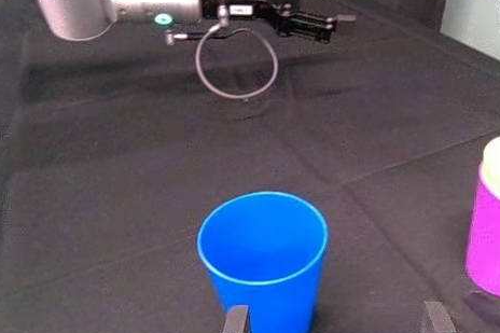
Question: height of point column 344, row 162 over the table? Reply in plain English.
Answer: It's 0.0 cm up.

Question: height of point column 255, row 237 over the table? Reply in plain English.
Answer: It's 5.3 cm up.

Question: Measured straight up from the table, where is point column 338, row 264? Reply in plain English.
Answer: It's 0.0 cm up.

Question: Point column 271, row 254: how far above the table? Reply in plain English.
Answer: It's 3.9 cm up.

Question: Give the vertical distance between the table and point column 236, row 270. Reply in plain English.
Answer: Its height is 3.9 cm.

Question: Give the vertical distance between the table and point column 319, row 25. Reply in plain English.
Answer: It's 9.8 cm up.

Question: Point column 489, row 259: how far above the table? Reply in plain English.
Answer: Its height is 3.2 cm.

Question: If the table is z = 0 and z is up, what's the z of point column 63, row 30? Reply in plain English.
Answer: It's 9.9 cm up.

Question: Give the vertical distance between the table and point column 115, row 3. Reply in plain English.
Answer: Its height is 12.0 cm.

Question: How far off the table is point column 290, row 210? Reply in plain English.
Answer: It's 7.3 cm up.

